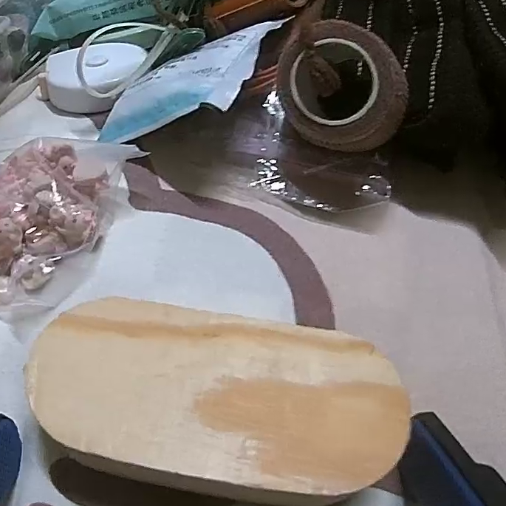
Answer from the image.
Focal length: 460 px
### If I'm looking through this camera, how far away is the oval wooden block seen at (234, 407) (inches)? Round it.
4 in

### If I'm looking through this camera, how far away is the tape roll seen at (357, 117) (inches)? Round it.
5 in

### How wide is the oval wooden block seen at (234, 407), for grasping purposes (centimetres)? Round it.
4 cm

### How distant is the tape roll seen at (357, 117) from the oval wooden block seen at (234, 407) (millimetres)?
96 mm

